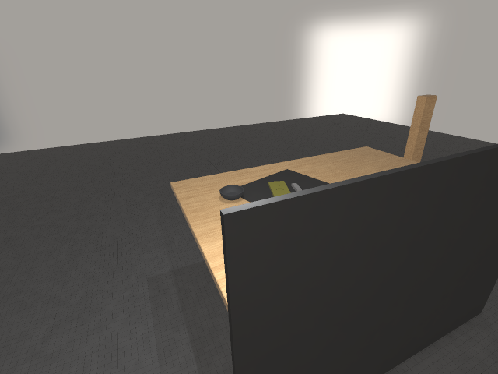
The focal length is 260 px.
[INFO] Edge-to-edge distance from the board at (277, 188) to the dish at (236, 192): 5 in
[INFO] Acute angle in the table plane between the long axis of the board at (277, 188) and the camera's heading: 5°
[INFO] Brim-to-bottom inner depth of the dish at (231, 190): 1 in
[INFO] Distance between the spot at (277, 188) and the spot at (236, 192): 7 in
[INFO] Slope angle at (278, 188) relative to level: 2°
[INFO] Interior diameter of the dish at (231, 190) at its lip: 4 in
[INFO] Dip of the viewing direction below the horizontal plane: 25°
